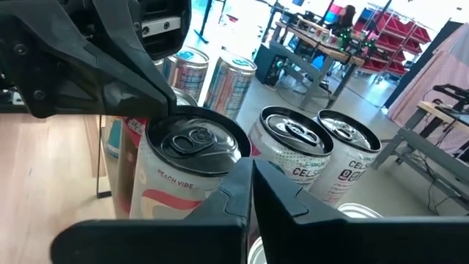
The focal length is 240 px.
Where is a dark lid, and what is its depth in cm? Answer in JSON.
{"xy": [290, 127], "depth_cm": 16.2}
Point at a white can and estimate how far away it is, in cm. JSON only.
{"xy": [357, 143], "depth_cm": 17.9}
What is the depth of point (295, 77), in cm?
354.6
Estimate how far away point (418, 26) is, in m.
3.967
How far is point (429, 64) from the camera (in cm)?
340.1
